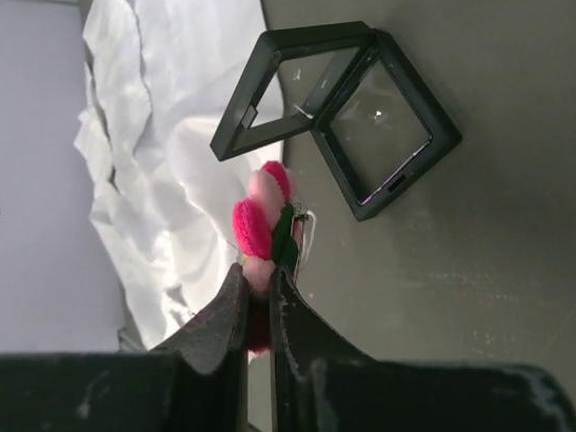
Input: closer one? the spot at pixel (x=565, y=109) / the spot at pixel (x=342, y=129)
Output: spot at pixel (x=565, y=109)
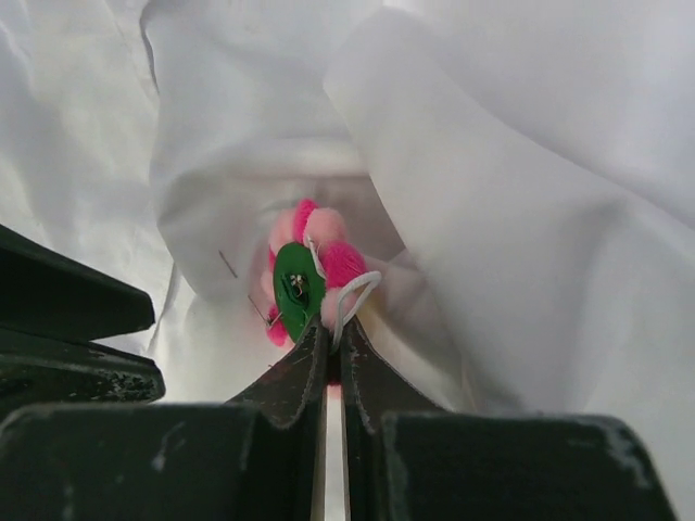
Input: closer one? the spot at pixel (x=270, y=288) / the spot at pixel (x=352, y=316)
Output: spot at pixel (x=352, y=316)
